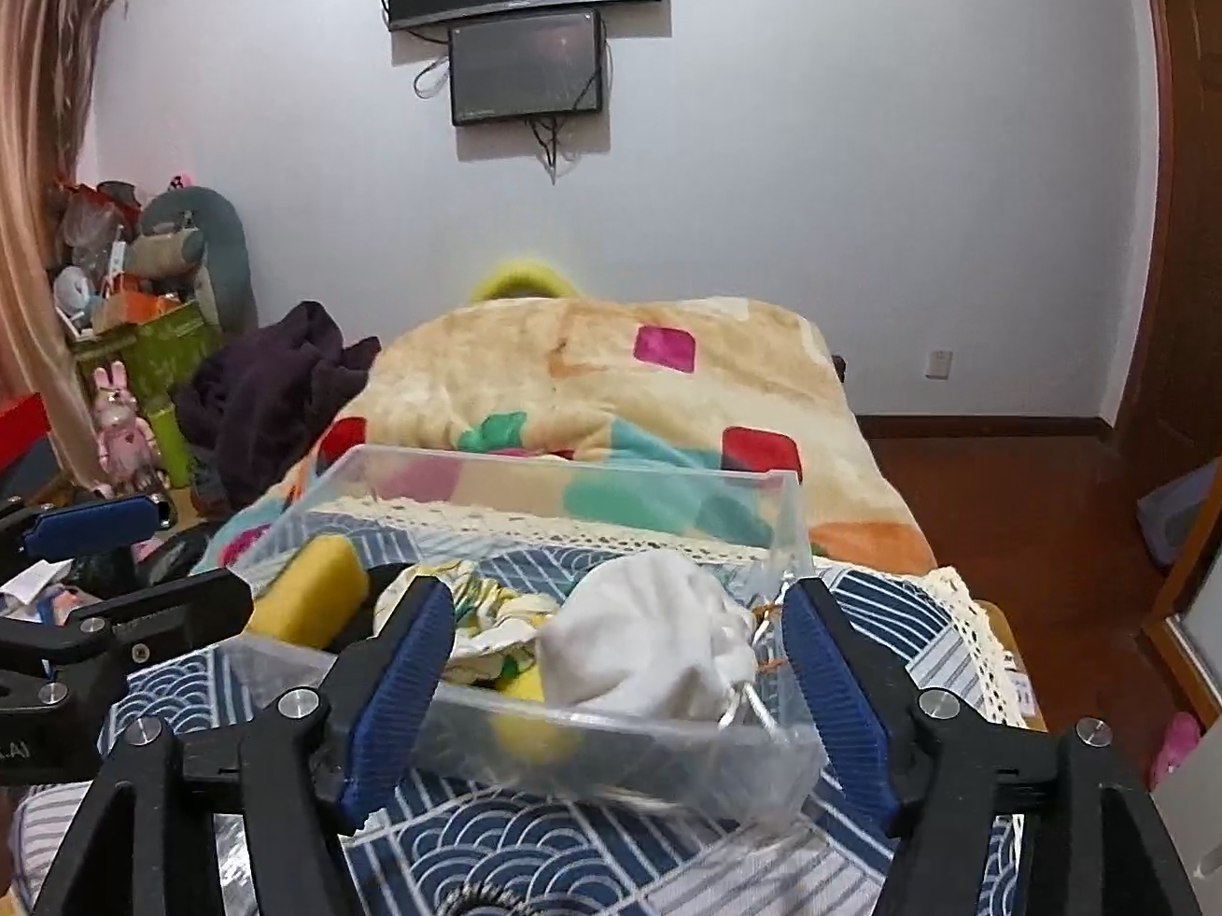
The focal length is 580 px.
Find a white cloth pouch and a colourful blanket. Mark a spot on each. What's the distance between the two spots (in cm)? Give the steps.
White cloth pouch: pixel (646, 650), depth: about 18.6 cm
Colourful blanket: pixel (613, 379), depth: about 69.7 cm
Offset in the image plane: about 15.1 cm
Depth offset = 69.7 - 18.6 = 51.1 cm
Total distance = sqrt(offset in the image plane^2 + depth offset^2) = sqrt(15.1^2 + 51.1^2) = 53.3 cm
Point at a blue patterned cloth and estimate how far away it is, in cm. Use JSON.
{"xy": [707, 900], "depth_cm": 16.2}
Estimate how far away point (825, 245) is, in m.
1.466
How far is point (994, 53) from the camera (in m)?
1.115
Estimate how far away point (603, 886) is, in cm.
16.9
